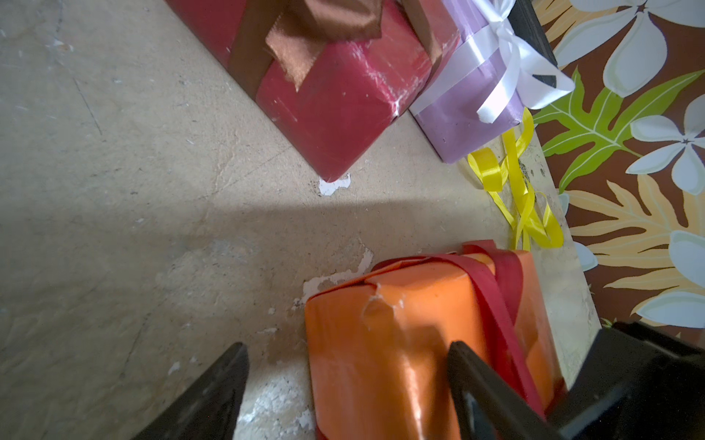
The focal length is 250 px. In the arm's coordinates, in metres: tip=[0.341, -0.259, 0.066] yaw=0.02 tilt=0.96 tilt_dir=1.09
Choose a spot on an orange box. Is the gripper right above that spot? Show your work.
Orange box: pixel (385, 323)
Spot straight below the gripper: (351, 357)
Error right in the picture ≈ 0.003 m
Error up in the picture ≈ 0.012 m
Picture right, in the arm's axes = (cos(yaw), sin(yaw)) = (cos(0.02), sin(0.02)) = (1.000, 0.020)
Picture up, in the arm's axes = (-sin(yaw), cos(yaw)) = (-0.020, 1.000)
Move = error right * picture right + error up * picture up = 0.003 * (1.000, 0.020) + 0.012 * (-0.020, 1.000) = (0.003, 0.012) m
Goal = tip + move = (0.341, -0.259) + (0.003, 0.012) = (0.344, -0.247) m
Distance to move = sqrt(0.003^2 + 0.012^2) = 0.012 m
Lined up (within 0.02 m)? 0.012 < 0.02, so yes
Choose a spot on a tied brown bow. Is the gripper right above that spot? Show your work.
Tied brown bow: pixel (287, 29)
Spot straight below the gripper: (351, 357)
Error right in the picture ≈ -0.040 m
Error up in the picture ≈ 0.118 m
Picture right, in the arm's axes = (cos(yaw), sin(yaw)) = (cos(0.02), sin(0.02)) = (1.000, 0.020)
Picture up, in the arm's axes = (-sin(yaw), cos(yaw)) = (-0.020, 1.000)
Move = error right * picture right + error up * picture up = -0.040 * (1.000, 0.020) + 0.118 * (-0.020, 1.000) = (-0.042, 0.117) m
Goal = tip + move = (0.341, -0.259) + (-0.042, 0.117) = (0.299, -0.142) m
Distance to move = sqrt((-0.042)^2 + 0.117^2) = 0.124 m
Lined up (within 0.02 m)? 0.124 >= 0.02, so no
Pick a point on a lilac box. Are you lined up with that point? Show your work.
Lilac box: pixel (446, 116)
Spot straight below the gripper: (351, 357)
Error right in the picture ≈ 0.127 m
Error up in the picture ≈ 0.180 m
Picture right, in the arm's axes = (cos(yaw), sin(yaw)) = (cos(0.02), sin(0.02)) = (1.000, 0.020)
Picture up, in the arm's axes = (-sin(yaw), cos(yaw)) = (-0.020, 1.000)
Move = error right * picture right + error up * picture up = 0.127 * (1.000, 0.020) + 0.180 * (-0.020, 1.000) = (0.123, 0.183) m
Goal = tip + move = (0.341, -0.259) + (0.123, 0.183) = (0.464, -0.076) m
Distance to move = sqrt(0.123^2 + 0.183^2) = 0.220 m
Lined up (within 0.02 m)? 0.220 >= 0.02, so no
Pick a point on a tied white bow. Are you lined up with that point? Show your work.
Tied white bow: pixel (525, 61)
Spot straight below the gripper: (351, 357)
Error right in the picture ≈ 0.163 m
Error up in the picture ≈ 0.211 m
Picture right, in the arm's axes = (cos(yaw), sin(yaw)) = (cos(0.02), sin(0.02)) = (1.000, 0.020)
Picture up, in the arm's axes = (-sin(yaw), cos(yaw)) = (-0.020, 1.000)
Move = error right * picture right + error up * picture up = 0.163 * (1.000, 0.020) + 0.211 * (-0.020, 1.000) = (0.159, 0.214) m
Goal = tip + move = (0.341, -0.259) + (0.159, 0.214) = (0.500, -0.045) m
Distance to move = sqrt(0.159^2 + 0.214^2) = 0.267 m
Lined up (within 0.02 m)? 0.267 >= 0.02, so no
